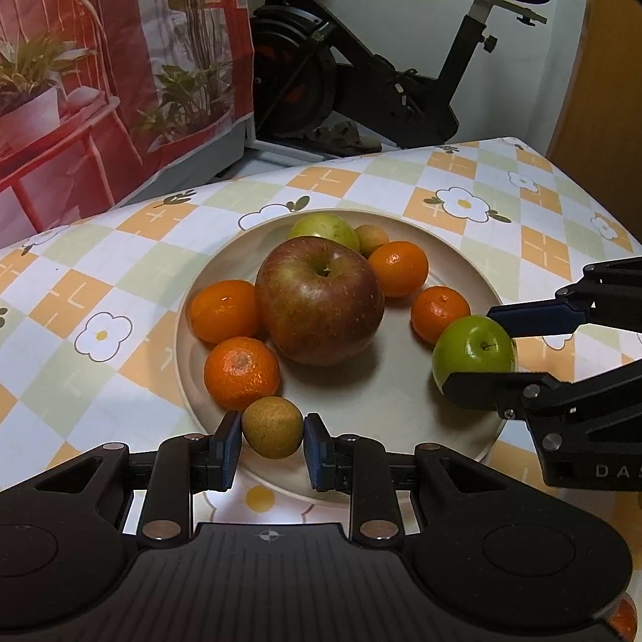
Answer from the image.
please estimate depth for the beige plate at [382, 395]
About 19.5 cm.
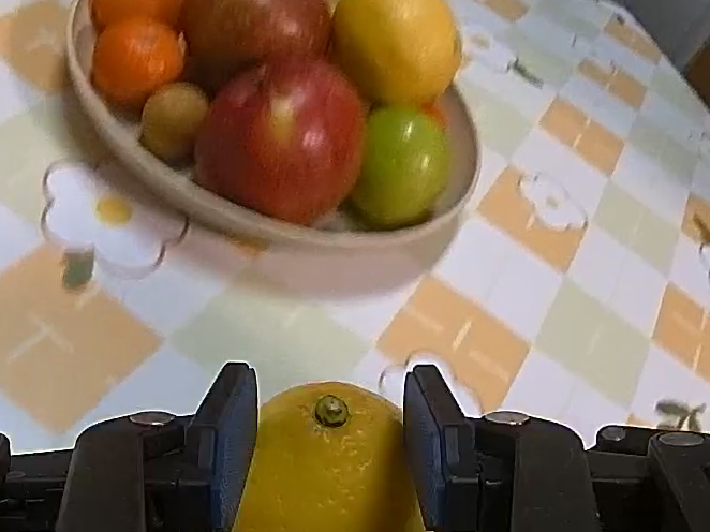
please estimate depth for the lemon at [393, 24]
About 32.7 cm.
